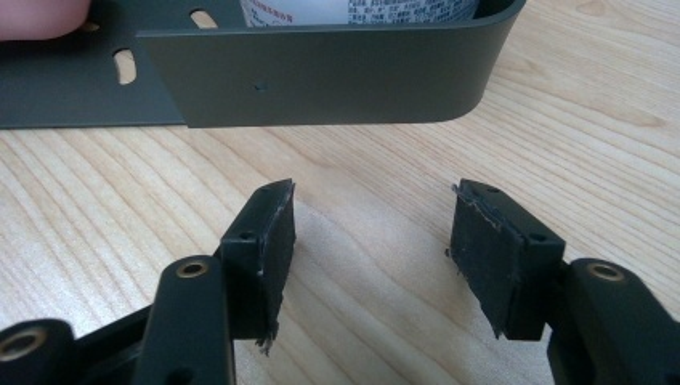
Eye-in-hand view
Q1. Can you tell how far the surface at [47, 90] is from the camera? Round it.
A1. Approximately 14 centimeters.

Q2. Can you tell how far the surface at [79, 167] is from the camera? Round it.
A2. Approximately 13 centimeters.

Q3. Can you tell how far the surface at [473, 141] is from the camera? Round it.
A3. Approximately 13 centimeters.

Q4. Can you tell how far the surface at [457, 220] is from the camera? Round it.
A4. Approximately 9 centimeters.

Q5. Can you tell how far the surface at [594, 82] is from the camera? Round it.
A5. Approximately 14 centimeters.

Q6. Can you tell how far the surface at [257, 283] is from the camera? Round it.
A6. Approximately 7 centimeters.

